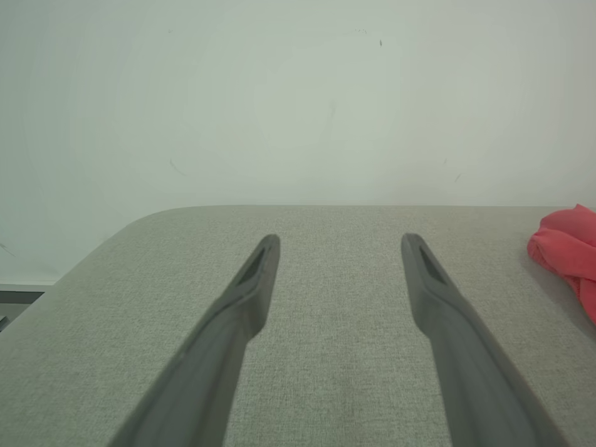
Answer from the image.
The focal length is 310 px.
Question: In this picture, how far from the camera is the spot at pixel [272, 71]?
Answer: 0.574 m.

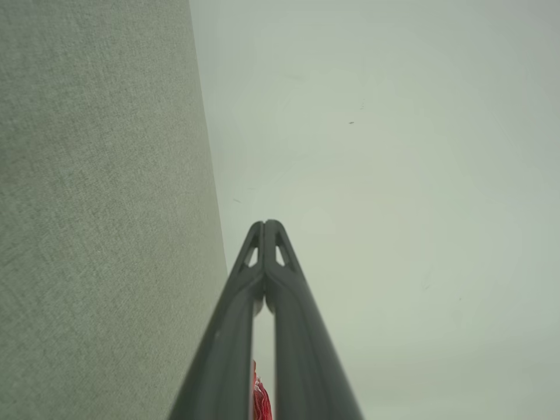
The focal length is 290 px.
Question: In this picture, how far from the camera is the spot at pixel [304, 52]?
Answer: 0.419 m.

